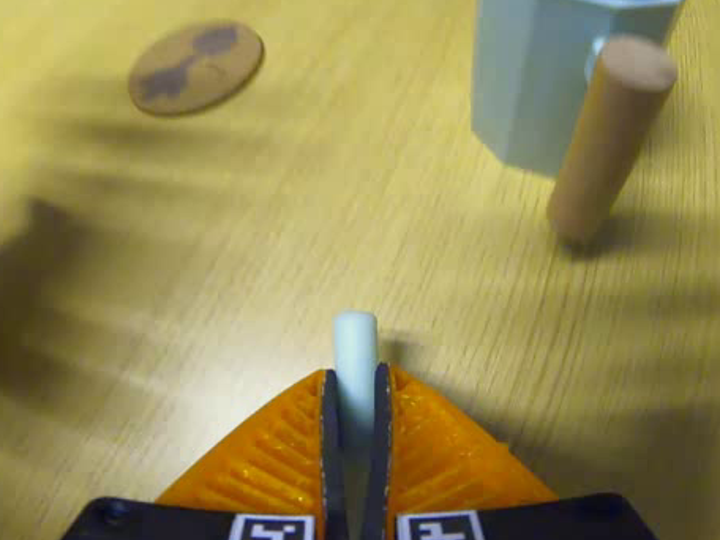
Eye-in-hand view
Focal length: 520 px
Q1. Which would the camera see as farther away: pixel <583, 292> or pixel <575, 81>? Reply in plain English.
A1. It's pixel <583, 292>.

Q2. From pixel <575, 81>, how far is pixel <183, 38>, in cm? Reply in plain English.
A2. Straight line: 23.9cm.

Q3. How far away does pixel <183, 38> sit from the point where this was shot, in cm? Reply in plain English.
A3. Somewhere near 27.0cm.

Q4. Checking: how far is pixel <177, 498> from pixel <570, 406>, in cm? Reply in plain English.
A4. I get 13.1cm.

